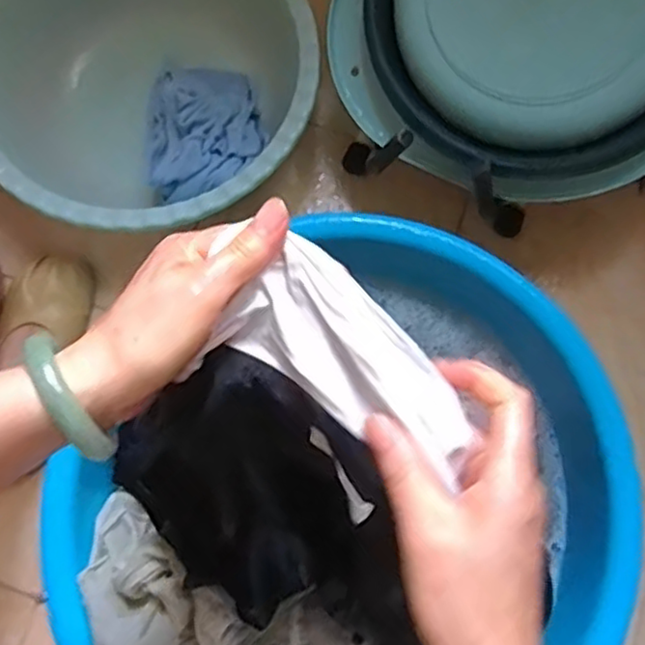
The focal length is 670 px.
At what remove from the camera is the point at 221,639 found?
569 mm

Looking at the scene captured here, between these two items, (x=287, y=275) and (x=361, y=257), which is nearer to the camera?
(x=287, y=275)

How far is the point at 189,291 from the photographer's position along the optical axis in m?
0.317

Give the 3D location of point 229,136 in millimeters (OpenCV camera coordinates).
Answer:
(-105, -210, 748)

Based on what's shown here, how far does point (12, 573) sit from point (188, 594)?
0.981 ft

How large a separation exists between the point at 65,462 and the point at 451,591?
0.412m

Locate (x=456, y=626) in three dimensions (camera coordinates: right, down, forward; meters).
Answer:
(0.055, 0.123, 0.285)

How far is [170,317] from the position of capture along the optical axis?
314 millimetres

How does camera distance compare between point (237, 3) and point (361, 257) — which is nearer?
point (361, 257)

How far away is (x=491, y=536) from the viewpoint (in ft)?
0.956

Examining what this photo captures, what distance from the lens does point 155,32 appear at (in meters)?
0.797

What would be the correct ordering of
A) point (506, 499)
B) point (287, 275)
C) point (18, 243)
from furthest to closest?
point (18, 243)
point (287, 275)
point (506, 499)

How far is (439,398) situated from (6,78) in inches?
27.59

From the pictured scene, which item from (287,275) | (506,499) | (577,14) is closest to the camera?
(506,499)

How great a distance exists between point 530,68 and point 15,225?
622 mm

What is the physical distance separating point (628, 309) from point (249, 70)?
0.535 meters

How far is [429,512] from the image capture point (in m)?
0.301

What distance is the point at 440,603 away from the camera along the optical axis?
287 millimetres

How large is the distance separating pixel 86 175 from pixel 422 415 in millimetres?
652

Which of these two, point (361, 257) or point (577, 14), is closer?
point (577, 14)

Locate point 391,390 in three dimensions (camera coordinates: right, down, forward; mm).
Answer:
(33, 32, 326)

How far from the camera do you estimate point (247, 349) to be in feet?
1.164

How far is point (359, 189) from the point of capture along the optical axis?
31.79 inches
